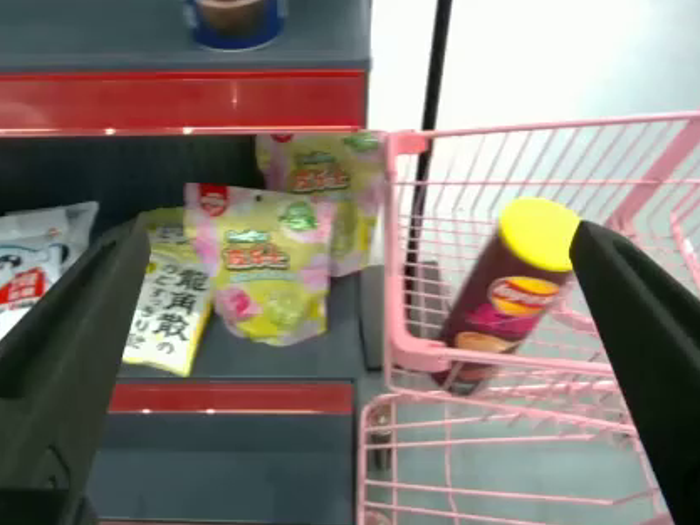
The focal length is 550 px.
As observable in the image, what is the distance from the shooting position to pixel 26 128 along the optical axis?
34.9cm

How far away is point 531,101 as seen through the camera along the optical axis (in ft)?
6.96

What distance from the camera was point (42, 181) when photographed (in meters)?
0.78

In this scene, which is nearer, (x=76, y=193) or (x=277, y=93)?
(x=277, y=93)

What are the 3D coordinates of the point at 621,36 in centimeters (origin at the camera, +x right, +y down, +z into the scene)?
(114.8, -96.4, 240.0)

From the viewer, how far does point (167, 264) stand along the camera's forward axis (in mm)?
732

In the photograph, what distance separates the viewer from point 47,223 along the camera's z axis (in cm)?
74.1

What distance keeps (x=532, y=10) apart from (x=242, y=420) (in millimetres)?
2289

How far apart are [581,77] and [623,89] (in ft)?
0.52

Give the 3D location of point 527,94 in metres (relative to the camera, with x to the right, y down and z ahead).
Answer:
(0.675, -0.645, 2.151)

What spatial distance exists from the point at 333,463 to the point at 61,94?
31.27 inches

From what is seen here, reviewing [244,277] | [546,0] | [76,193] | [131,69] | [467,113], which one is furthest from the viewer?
[546,0]

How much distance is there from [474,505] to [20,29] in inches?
42.36

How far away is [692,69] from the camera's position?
2.27 meters

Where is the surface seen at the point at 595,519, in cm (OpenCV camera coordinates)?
(47.0, 49.7, 110.1)

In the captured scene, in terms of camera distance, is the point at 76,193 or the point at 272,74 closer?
the point at 272,74

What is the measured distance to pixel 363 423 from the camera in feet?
3.32

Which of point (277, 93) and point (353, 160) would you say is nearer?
point (277, 93)

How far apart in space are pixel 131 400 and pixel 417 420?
638mm

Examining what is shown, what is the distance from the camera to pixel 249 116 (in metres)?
0.35

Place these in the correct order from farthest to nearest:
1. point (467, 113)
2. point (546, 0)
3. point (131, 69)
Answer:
point (546, 0) > point (467, 113) > point (131, 69)

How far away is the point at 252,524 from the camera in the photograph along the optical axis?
0.91 metres

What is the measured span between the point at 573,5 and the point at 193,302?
2516 millimetres
